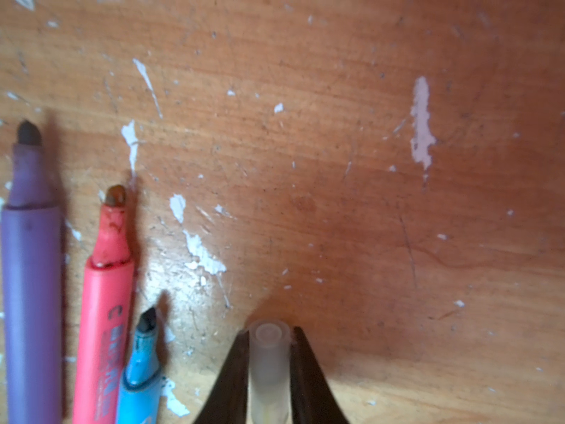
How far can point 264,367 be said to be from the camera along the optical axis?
88 millimetres

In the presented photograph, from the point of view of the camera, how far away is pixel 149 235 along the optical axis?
8.8 cm

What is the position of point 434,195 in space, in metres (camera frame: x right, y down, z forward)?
(0.055, -0.006, 0.089)

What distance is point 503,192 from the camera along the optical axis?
8.9 centimetres

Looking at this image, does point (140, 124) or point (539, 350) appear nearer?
point (140, 124)

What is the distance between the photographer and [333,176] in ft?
0.283

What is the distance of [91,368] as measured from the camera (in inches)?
3.29

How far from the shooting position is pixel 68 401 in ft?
0.332

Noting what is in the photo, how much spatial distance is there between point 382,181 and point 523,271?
64 millimetres

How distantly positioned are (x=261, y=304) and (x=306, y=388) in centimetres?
3.4

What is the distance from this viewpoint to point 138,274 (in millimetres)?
91

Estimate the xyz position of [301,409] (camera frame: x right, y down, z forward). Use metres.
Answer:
(0.005, 0.051, 0.067)

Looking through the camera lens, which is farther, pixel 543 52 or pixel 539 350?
pixel 539 350

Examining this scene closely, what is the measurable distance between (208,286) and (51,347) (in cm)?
6.3

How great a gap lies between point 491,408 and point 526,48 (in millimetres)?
131

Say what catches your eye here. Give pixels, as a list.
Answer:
- clear pen cap (269, 363)

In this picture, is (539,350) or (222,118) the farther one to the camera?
(539,350)

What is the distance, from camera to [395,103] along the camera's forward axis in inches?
3.23
